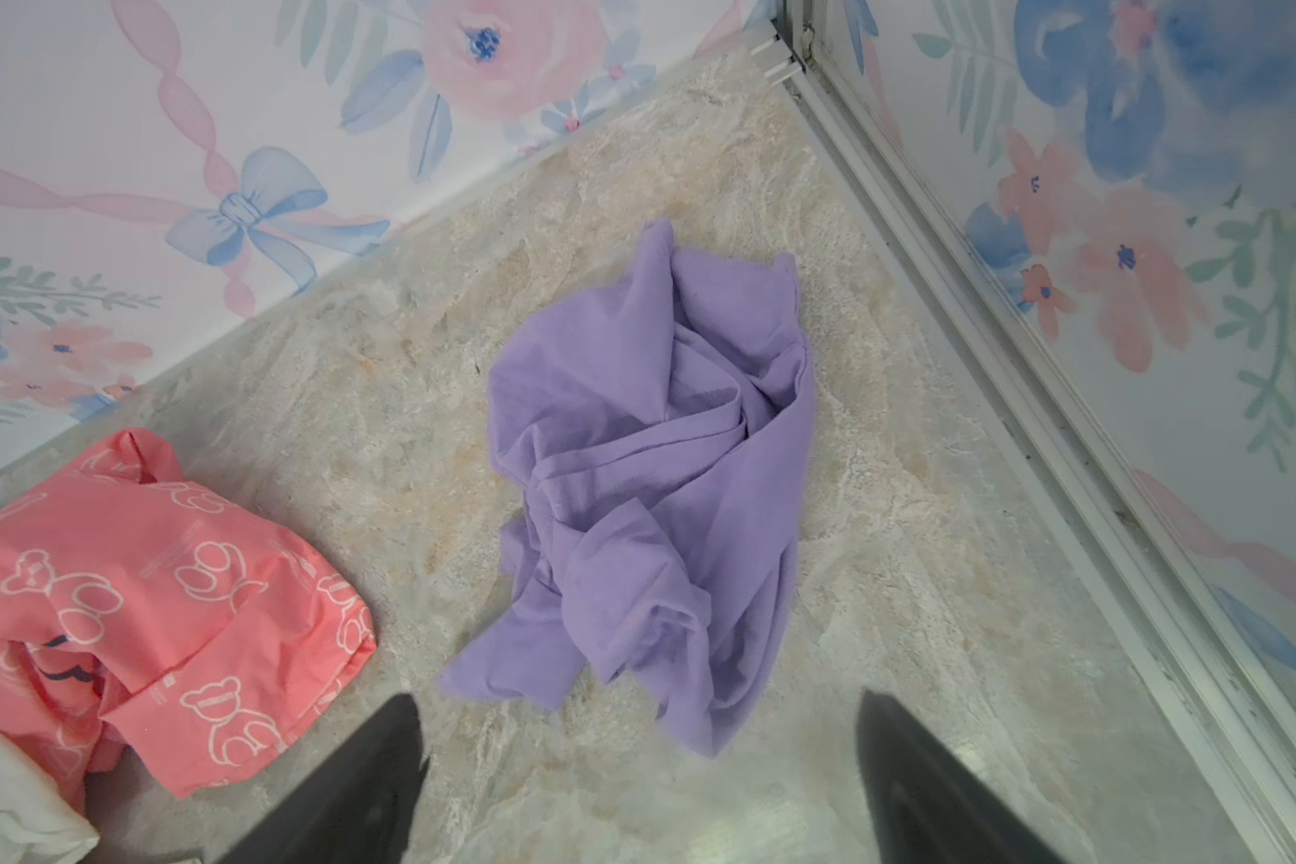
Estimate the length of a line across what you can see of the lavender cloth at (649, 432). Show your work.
Real span ≈ 26.3 cm
Edge pixels: (609, 681), (680, 246)
Apparent span = √((680 - 609)² + (681 - 246)²) = 441 px
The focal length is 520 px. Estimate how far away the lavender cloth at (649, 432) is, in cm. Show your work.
Depth = focal length · real span / apparent span = 520 · 26.3 / 441 = 31.0 cm
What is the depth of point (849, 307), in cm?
35.8
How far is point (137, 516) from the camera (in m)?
0.366
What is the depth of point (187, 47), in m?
0.355
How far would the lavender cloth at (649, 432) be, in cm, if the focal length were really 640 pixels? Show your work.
Depth = focal length · real span / apparent span = 640 · 26.3 / 441 = 38.2 cm
